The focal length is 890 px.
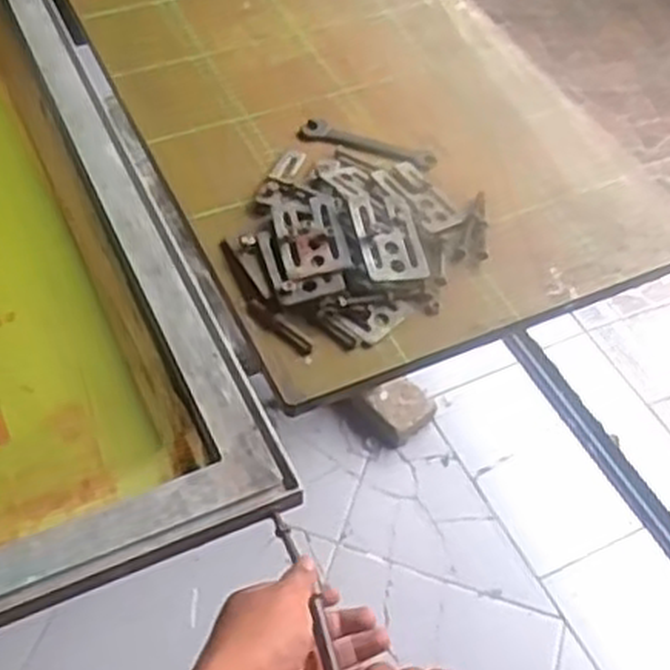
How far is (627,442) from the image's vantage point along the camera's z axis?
172.1 cm

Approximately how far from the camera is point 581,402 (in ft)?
5.758

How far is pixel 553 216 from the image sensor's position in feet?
2.552

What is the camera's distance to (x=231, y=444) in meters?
0.578

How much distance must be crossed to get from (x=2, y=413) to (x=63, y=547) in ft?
0.407

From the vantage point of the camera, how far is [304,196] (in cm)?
73.3

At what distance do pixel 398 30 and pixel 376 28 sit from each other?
2.2 centimetres

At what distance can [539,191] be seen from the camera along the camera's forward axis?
0.791 metres

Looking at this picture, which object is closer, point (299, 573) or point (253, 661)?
point (253, 661)

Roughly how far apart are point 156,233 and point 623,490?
125.6cm

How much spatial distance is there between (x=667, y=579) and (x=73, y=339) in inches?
50.22

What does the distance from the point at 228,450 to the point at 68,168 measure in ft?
1.046

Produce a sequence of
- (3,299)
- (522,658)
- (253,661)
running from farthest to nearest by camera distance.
(522,658), (3,299), (253,661)

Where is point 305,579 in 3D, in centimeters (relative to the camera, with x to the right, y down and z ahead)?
(-1.7, 13.9, 50.9)

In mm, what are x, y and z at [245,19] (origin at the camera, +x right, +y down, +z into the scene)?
(-91, -322, 906)

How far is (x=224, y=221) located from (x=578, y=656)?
101.0 cm

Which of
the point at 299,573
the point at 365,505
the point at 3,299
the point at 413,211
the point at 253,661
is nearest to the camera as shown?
the point at 253,661

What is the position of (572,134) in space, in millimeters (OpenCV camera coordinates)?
(220, -186, 834)

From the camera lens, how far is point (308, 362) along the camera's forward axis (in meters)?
0.657

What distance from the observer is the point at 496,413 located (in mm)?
1744

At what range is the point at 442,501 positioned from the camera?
1.615m

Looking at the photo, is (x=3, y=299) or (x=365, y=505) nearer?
(x=3, y=299)

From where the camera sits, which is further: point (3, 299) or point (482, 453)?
point (482, 453)
